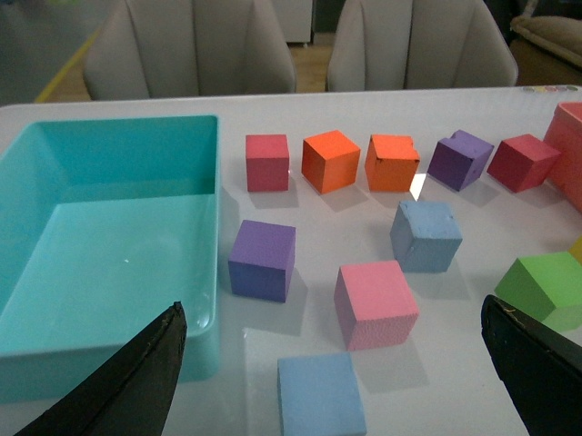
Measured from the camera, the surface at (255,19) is 82.5 centimetres away.
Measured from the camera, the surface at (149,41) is 83.9 centimetres away.
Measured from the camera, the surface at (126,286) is 40.0 centimetres away.
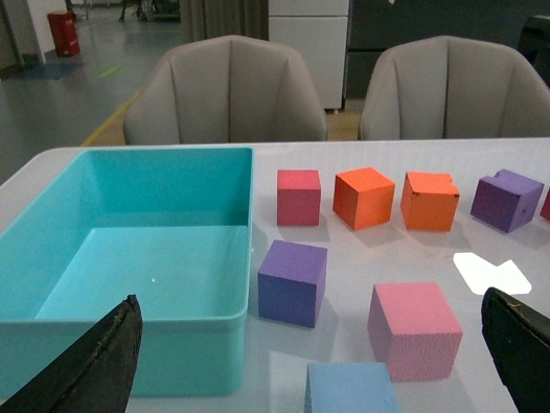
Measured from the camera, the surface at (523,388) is 8.8 centimetres away.
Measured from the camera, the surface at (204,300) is 45.4 centimetres away.
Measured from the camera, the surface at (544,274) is 49.9 centimetres away.
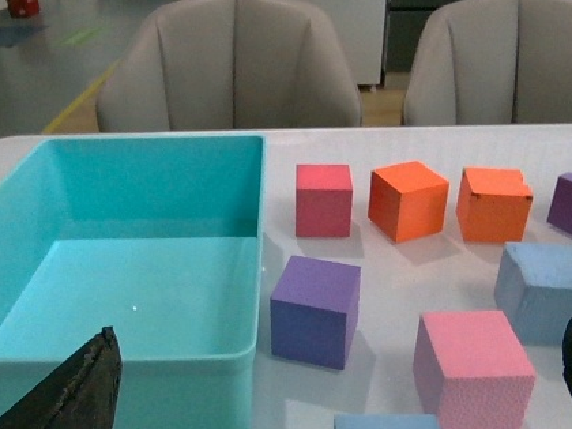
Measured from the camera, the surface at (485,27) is 100.8 centimetres away.
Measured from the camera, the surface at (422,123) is 96.3 centimetres away.
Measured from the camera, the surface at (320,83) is 96.1 centimetres away.
